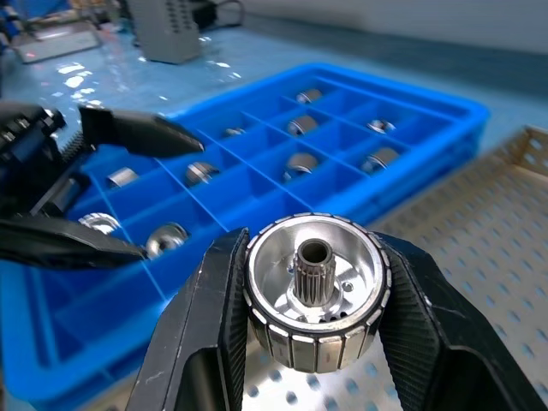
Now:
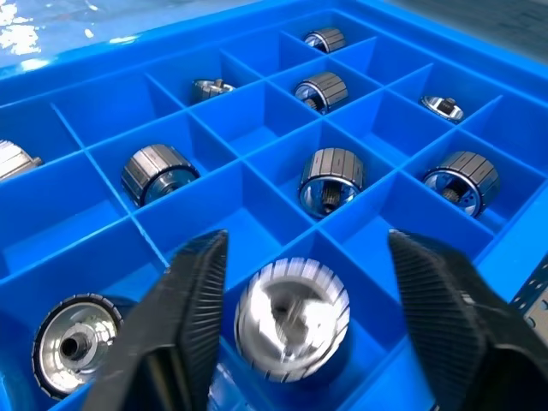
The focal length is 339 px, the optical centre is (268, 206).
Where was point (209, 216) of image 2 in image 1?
[230, 197]
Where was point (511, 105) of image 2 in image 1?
[421, 119]
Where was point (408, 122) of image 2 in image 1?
[355, 137]
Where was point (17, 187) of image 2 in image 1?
[131, 185]
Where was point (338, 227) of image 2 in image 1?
[300, 192]
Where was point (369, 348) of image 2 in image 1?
hidden
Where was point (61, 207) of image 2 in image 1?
[150, 198]
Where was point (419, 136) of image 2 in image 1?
[362, 145]
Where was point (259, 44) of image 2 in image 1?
[264, 104]
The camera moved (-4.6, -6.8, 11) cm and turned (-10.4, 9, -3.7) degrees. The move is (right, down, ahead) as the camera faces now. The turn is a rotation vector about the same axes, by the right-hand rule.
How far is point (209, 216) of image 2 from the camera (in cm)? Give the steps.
In image 1: (230, 197)
Lens distortion: small
Without the rotation = (230, 197) rotated by (10.4, -9, 3.7) degrees = (176, 129)
Shift in y = 129 - 216 = -87 px
Pixels from centre = 129 - 206 = -77 px
Depth = (focal length * move down - pixels from centre * move ahead) / shift = (339 * (-6.8) - (-77) * 11) / (-87) = (-2305.2 - (-847)) / (-87) = -1458.2 / (-87) = 16.8 cm
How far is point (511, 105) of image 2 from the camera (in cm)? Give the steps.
In image 1: (421, 119)
Lens distortion: small
Without the rotation = (421, 119) rotated by (10.4, -9, 3.7) degrees = (375, 66)
Shift in x = 375 - 511 = -136 px
Pixels from centre = 375 - 268 = 107 px
Depth = (focal length * move right - pixels from centre * move ahead) / shift = (339 * (-4.6) - 107 * 11) / (-136) = (-1559.4 - 1177) / (-136) = -2736.4 / (-136) = 20.1 cm
